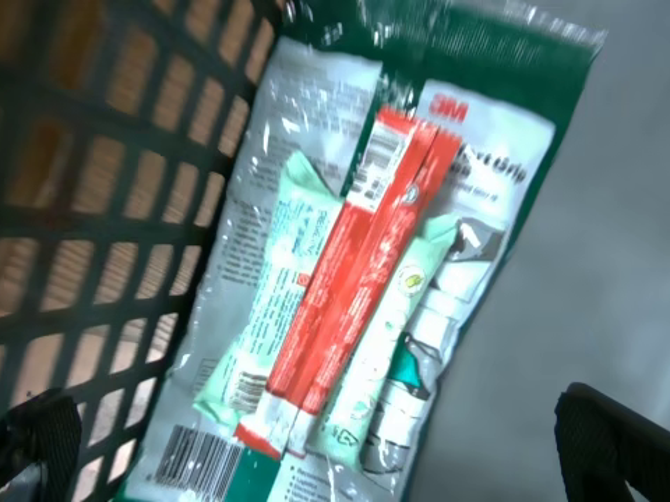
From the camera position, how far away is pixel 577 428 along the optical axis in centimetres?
8.5

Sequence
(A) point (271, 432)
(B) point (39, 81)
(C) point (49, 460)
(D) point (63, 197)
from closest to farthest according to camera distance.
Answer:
1. (C) point (49, 460)
2. (B) point (39, 81)
3. (D) point (63, 197)
4. (A) point (271, 432)

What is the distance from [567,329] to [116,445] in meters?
0.23

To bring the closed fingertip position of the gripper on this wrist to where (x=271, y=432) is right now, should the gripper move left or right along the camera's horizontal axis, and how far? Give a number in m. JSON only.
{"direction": "left", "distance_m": 0.023}

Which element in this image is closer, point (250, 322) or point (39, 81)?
point (39, 81)

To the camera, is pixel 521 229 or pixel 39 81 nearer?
pixel 39 81

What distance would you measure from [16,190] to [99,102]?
1.54 inches

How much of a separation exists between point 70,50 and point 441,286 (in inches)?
6.57

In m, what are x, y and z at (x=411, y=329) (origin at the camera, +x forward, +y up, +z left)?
(0.208, -0.036, -0.034)

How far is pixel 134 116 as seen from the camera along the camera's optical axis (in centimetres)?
16.5

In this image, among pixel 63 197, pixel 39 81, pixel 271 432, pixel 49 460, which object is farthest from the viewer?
pixel 271 432

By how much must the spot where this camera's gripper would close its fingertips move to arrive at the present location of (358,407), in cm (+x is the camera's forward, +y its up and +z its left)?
(10.2, -3.5, -1.4)

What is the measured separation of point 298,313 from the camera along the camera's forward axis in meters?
0.19

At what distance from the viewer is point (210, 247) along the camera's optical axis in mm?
239

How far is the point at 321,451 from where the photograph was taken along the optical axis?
204 millimetres

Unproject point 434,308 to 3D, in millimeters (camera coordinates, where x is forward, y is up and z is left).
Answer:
(207, -26, -45)

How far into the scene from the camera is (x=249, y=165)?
0.22 m

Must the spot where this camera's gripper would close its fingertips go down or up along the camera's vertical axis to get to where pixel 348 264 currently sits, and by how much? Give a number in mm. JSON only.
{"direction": "up", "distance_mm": 28}

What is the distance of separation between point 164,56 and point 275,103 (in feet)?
0.21

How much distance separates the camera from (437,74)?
20.9 cm

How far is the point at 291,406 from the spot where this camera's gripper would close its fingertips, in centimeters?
10.2

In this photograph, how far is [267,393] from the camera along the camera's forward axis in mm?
194

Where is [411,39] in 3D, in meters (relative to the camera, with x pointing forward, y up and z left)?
(0.211, 0.098, -0.035)

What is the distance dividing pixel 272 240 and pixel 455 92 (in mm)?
107

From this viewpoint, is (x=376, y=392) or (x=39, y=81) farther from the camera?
(x=376, y=392)

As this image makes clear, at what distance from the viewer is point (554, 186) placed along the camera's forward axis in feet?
0.70

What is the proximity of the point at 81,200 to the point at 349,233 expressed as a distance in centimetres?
10.1
